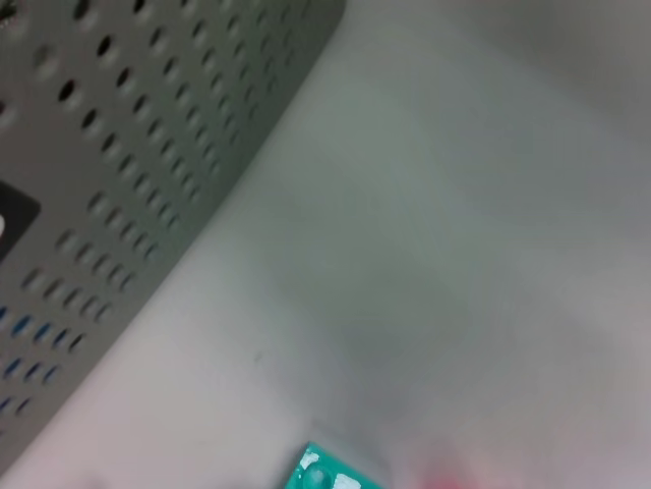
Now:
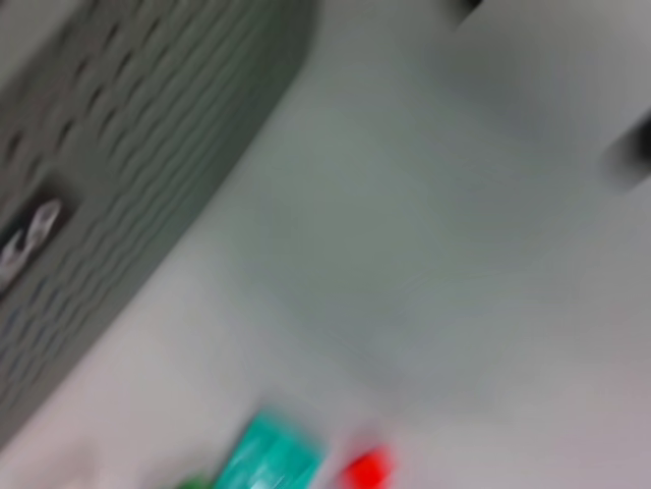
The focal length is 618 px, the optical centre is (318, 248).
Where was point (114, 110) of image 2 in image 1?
[74, 77]
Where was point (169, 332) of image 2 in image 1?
[176, 362]
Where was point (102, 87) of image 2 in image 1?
[49, 40]
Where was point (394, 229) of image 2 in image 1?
[451, 231]
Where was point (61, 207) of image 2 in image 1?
[6, 219]
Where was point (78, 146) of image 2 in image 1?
[22, 131]
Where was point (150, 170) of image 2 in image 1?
[139, 164]
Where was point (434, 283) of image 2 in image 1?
[504, 298]
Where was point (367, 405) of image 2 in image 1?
[423, 453]
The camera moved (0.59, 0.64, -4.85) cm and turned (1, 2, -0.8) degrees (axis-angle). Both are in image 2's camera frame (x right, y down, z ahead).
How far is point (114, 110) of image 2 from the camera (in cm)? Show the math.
Same point in image 1: (74, 77)
Lens distortion: small
Corrected for the turn = (74, 77) rotated by (-1, -2, 0.8) degrees = (52, 83)
Parallax in x = 52 - 114 = -62 px
Pixels from centre = 52 - 318 = -266 px
Depth = (focal length · move right - pixels from centre · move ahead) / parallax = (618 · 0.59 - (-266) · (-4.85)) / (-62) = (364.62 - 1290.1) / (-62) = -925.48 / (-62) = 14.9 cm
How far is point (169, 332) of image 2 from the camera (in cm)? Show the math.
Same point in image 1: (176, 362)
Lens distortion: small
Corrected for the turn = (176, 362) rotated by (-1, -2, 0.8) degrees = (151, 372)
Parallax in y = 372 - 332 = 40 px
Pixels from centre = 372 - 248 = 124 px
Depth = (focal length · move down - pixels from centre · move ahead) / parallax = (618 · 0.64 - 124 · (-4.85)) / 40 = (395.52 - (-601.4)) / 40 = 996.92 / 40 = 24.9 cm
